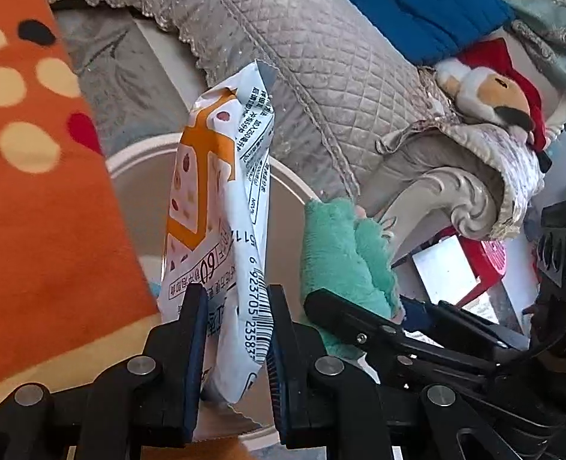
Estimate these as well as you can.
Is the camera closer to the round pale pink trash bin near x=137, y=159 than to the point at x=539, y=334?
No
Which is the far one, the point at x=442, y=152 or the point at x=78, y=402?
The point at x=442, y=152 is deeper.
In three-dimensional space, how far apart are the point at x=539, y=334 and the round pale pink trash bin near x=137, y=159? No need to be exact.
The distance is about 0.30 m.
